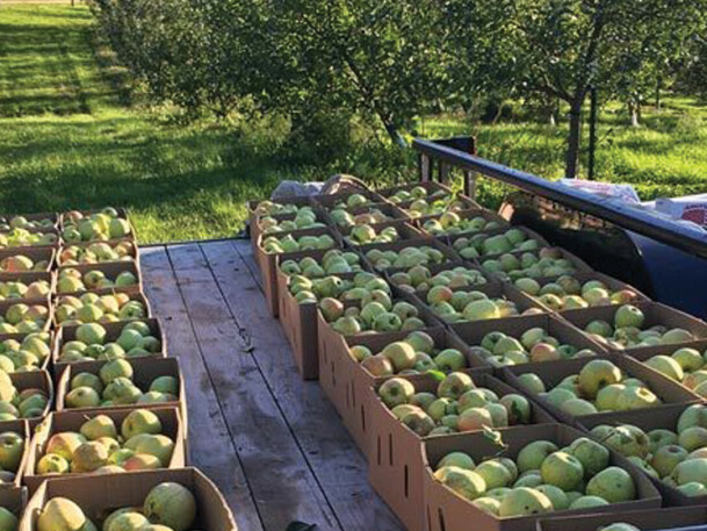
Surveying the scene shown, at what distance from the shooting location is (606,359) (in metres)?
3.53

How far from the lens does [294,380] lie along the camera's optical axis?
170 inches

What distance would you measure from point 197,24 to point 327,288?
540 inches

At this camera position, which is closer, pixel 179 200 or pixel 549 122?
pixel 179 200

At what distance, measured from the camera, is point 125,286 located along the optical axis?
4758 millimetres

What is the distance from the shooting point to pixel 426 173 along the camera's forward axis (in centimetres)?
736

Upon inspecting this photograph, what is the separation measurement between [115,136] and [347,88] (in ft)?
27.2

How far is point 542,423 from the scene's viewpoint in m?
3.08

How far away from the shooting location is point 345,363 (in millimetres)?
3704

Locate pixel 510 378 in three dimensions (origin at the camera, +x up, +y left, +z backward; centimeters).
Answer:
(-36, -50, -342)

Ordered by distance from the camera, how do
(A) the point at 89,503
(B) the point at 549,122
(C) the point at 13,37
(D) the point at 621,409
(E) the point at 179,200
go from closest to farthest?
(A) the point at 89,503 → (D) the point at 621,409 → (E) the point at 179,200 → (B) the point at 549,122 → (C) the point at 13,37

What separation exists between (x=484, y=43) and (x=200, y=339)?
599 centimetres

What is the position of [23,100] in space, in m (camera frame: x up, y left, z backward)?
(4.42, 8.81, -27.54)

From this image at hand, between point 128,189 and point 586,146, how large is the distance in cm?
689

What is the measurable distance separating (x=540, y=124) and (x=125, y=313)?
16.1 metres

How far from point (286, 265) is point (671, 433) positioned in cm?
237

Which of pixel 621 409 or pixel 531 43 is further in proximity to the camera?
pixel 531 43

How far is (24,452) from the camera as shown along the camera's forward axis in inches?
115

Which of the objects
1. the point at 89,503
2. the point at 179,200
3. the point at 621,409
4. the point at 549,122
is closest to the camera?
the point at 89,503

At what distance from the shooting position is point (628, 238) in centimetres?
492

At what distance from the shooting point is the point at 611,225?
510 cm

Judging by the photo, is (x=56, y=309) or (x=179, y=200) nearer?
(x=56, y=309)

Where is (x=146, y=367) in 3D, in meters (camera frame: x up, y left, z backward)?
(-0.36, 0.73, -3.68)
